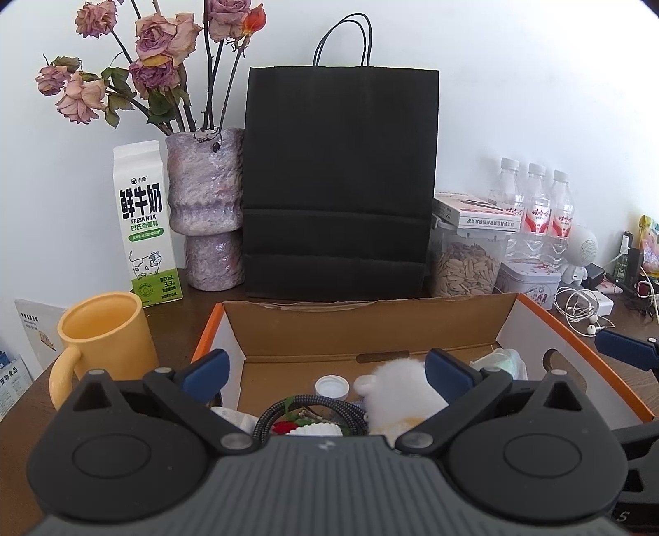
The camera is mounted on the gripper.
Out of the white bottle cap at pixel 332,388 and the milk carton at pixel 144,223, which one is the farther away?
the milk carton
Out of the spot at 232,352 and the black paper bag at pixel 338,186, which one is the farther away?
the black paper bag at pixel 338,186
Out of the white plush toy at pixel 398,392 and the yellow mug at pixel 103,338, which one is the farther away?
the yellow mug
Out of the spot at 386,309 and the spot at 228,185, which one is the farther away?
the spot at 228,185
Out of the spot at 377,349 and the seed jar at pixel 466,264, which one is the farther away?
the seed jar at pixel 466,264
